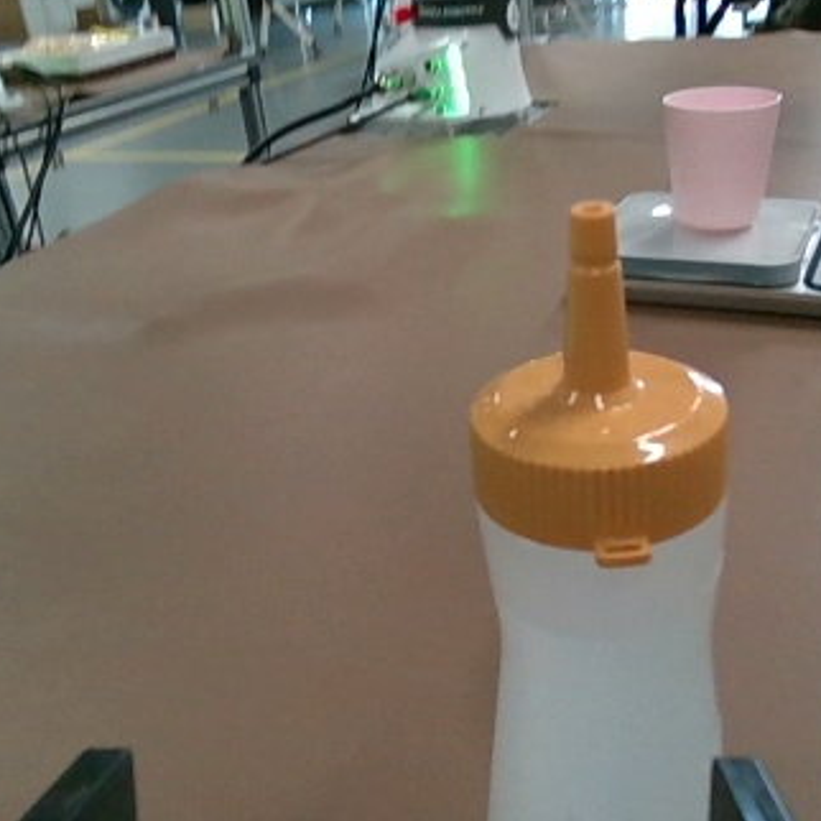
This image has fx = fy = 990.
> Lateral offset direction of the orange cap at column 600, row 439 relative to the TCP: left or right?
right
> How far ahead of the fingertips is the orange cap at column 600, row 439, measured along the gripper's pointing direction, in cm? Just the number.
2.8
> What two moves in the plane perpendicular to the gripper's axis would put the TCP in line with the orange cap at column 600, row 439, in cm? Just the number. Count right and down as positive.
3.1, -5.3
